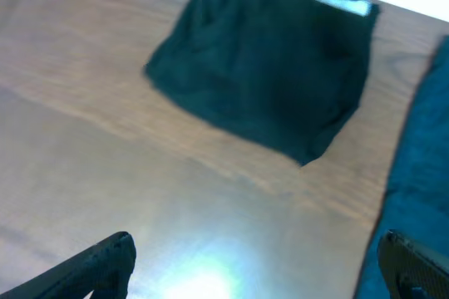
Prompt: distance gripper fingertips→the dark garment at x=258, y=65? Tell me briefly.
Response: Around 325 mm to the dark garment at x=258, y=65.

